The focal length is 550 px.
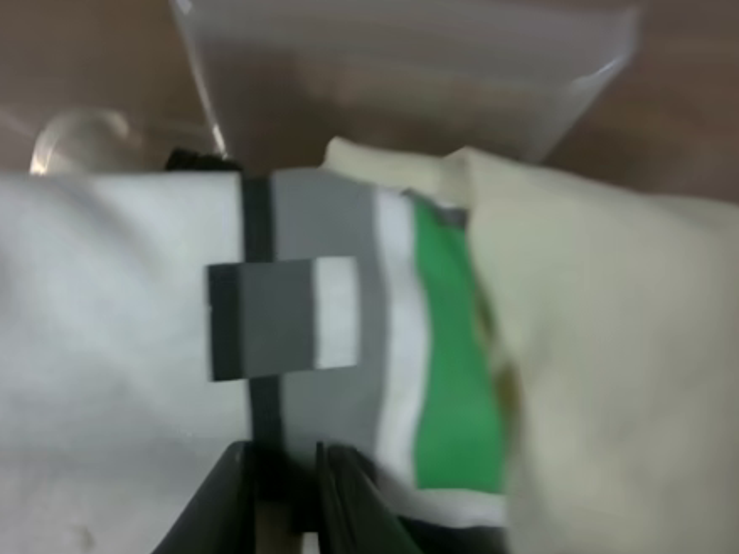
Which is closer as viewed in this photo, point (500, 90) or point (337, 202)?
point (337, 202)

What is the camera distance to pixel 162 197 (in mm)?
90

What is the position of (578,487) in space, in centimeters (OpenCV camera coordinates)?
(4.1, 4.2, 11.6)

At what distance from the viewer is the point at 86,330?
3.33 inches

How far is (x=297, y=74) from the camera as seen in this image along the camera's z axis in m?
0.12

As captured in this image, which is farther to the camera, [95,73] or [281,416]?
[95,73]

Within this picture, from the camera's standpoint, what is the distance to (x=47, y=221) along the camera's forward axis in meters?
0.08

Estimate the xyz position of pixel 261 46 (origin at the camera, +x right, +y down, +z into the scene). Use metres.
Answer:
(-0.024, -0.050, 0.116)

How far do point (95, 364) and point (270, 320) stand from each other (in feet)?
0.10

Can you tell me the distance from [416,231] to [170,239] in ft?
0.14

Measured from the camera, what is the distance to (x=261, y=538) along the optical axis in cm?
8.7

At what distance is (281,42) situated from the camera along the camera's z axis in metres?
0.11

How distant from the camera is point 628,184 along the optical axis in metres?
0.21

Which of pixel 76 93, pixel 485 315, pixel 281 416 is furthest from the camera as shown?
pixel 76 93

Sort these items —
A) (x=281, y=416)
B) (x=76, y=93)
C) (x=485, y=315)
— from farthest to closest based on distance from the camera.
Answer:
1. (x=76, y=93)
2. (x=485, y=315)
3. (x=281, y=416)

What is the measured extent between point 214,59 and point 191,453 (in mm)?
86

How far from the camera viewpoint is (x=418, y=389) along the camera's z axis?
0.308 ft

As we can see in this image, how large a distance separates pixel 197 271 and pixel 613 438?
0.09 m

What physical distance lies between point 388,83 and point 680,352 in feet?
0.27

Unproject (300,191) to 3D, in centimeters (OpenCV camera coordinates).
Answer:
(-1.2, -1.5, 9.6)

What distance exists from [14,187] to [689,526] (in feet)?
0.47

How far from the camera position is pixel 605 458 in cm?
11.7

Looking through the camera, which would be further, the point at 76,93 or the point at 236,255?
the point at 76,93
